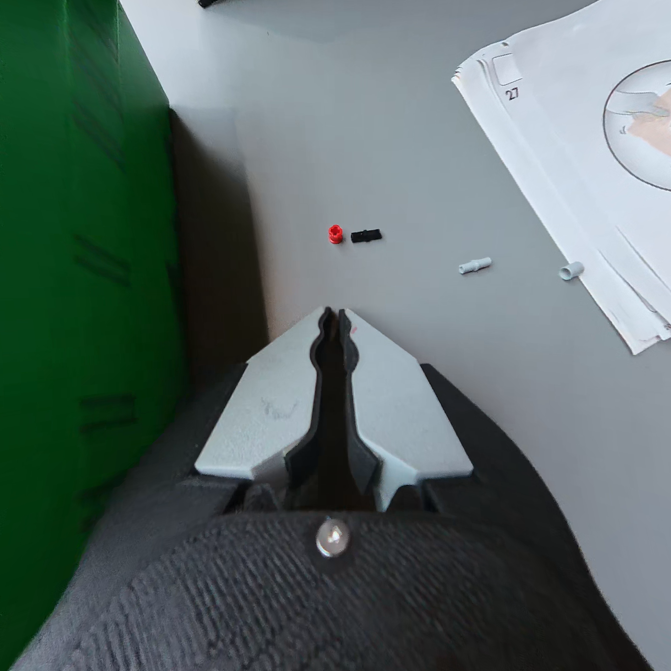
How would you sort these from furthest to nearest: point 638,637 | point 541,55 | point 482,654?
point 541,55
point 638,637
point 482,654

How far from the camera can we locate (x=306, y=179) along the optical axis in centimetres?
16.7

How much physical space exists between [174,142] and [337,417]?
0.609ft

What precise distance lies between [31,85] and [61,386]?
0.07m

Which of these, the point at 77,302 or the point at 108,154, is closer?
the point at 77,302

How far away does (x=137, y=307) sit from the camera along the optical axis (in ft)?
0.35

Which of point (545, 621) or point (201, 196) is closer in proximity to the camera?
point (545, 621)

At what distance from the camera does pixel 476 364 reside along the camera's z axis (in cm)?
14.9

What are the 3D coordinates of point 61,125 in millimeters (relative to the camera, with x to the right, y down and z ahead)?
(-76, -59, 81)

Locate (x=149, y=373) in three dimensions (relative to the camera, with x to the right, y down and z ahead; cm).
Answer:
(-7.1, 1.4, 11.0)

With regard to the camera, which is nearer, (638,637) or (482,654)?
(482,654)

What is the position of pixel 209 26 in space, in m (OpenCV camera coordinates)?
(-0.079, -0.195, 0.183)

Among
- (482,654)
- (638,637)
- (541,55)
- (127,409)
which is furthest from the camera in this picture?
(541,55)

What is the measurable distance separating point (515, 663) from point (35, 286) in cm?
11.0

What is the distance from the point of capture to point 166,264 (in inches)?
5.46

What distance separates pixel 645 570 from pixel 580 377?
0.302ft

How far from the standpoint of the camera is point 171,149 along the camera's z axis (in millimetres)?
166

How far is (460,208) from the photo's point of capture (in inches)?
6.42

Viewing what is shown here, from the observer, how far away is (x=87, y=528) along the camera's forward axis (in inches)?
2.78

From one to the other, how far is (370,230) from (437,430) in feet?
0.39

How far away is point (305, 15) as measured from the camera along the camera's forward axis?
0.18 metres

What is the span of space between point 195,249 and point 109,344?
88 millimetres

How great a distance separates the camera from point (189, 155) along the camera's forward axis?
16.9 cm
